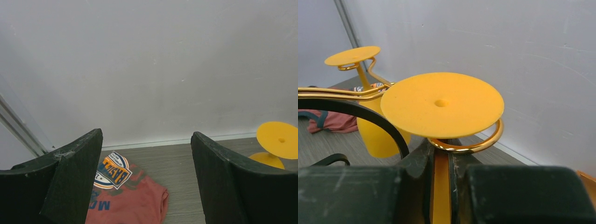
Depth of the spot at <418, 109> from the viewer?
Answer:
The spot at <418, 109> has a depth from the camera of 10.3 centimetres.
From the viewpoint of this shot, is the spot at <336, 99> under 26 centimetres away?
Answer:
yep
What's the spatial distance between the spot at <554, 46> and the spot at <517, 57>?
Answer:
The spot at <517, 57> lies at a distance from the spot at <554, 46> of about 6.1 centimetres.
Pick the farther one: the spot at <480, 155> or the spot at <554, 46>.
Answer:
Between the spot at <480, 155> and the spot at <554, 46>, the more distant from the lens is the spot at <480, 155>.
